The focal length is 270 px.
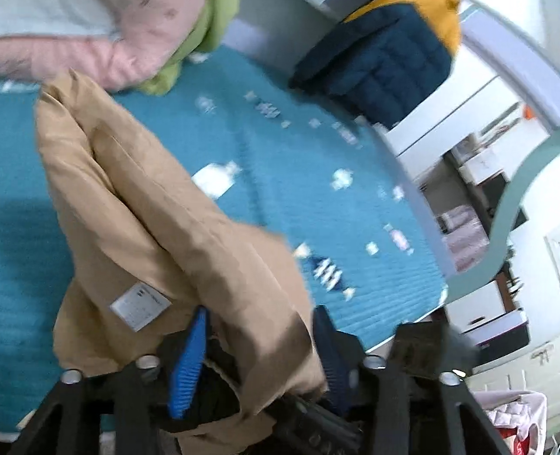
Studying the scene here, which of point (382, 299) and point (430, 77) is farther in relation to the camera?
point (430, 77)

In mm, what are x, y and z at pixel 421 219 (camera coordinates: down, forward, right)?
(-45, 1098, 641)

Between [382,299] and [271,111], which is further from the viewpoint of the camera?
[271,111]

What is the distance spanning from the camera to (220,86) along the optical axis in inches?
25.21

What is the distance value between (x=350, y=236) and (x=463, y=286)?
2.343 feet

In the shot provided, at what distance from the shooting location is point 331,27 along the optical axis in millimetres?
902

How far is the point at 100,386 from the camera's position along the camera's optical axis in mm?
58

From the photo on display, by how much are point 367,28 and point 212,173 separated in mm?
716

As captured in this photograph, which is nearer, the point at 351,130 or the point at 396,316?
the point at 396,316

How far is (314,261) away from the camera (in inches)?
19.71

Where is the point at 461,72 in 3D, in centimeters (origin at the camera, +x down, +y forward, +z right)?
(-108.6, 128.8, 125.4)

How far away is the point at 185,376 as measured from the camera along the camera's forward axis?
70 mm

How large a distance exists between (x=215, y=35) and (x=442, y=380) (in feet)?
2.341

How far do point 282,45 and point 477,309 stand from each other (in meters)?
2.008

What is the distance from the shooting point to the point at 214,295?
10.9cm

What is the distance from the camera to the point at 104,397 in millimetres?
54

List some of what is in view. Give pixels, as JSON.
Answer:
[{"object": "white care label", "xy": [138, 305]}, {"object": "large tan garment", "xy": [156, 233]}]

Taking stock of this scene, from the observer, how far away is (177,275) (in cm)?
11.5
